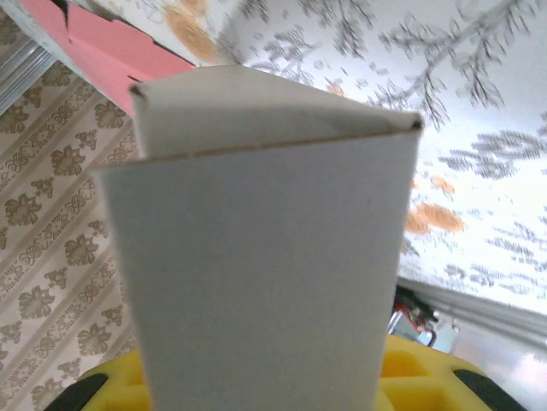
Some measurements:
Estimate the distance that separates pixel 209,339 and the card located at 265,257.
1.6 cm
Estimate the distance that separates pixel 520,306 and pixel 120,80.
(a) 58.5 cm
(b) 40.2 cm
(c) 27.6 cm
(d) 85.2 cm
(b) 40.2 cm
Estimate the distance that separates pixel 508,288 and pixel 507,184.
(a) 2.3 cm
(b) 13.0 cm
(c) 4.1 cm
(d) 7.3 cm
(b) 13.0 cm
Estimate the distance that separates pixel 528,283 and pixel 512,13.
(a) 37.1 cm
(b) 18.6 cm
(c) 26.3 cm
(b) 18.6 cm
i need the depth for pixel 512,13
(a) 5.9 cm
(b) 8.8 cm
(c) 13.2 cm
(b) 8.8 cm
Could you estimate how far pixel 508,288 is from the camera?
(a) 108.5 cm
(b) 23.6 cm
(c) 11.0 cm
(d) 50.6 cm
(b) 23.6 cm
